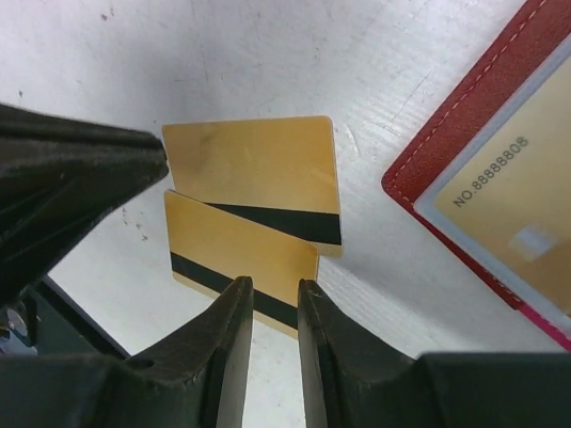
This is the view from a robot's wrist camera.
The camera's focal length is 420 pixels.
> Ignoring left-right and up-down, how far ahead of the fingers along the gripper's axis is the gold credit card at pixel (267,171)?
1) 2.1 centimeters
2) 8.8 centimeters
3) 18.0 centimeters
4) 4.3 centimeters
4
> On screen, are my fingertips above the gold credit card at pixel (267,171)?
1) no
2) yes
1
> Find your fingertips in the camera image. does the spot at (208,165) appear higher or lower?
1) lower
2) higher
2
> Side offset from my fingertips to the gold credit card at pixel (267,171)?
left: 0.3 centimeters
